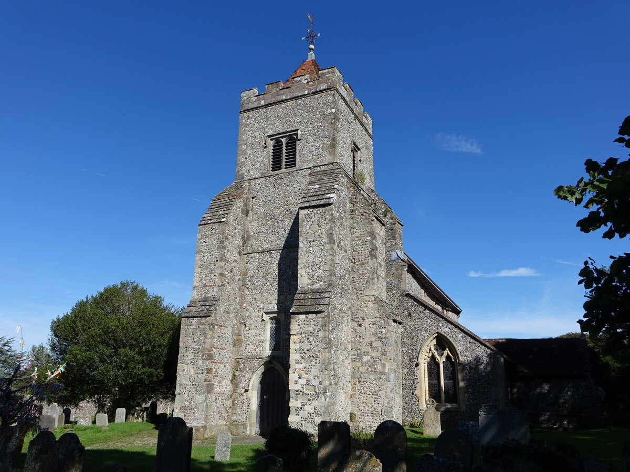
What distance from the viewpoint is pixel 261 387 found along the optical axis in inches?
650

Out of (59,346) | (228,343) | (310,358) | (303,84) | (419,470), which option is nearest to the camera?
(419,470)

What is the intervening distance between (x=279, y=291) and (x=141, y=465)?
7.98 meters

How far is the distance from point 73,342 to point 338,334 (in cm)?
1694

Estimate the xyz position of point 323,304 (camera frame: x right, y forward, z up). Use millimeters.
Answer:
(276, 14430, -2182)

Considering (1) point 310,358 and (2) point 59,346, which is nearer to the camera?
(1) point 310,358

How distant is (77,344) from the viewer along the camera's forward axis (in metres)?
24.2

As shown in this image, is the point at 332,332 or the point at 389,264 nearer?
the point at 332,332

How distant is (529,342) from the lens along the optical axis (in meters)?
22.0

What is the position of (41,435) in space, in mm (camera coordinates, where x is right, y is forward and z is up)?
(-4435, 7340, -3227)

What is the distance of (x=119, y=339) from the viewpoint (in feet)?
77.3

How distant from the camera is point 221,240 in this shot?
55.6ft

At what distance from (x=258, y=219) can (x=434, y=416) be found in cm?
997

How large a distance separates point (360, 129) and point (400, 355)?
10924 millimetres

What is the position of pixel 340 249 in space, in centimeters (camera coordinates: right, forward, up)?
(91, 1614, -50)

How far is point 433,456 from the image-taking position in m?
5.09

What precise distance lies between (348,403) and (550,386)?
9.24 meters

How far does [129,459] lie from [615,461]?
37.4 feet

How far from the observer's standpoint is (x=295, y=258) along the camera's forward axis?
57.0ft

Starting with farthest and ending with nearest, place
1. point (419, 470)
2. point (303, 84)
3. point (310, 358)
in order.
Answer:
point (303, 84)
point (310, 358)
point (419, 470)

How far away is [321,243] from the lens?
615 inches

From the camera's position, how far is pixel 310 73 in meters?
21.1

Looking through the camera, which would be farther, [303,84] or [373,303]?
[303,84]
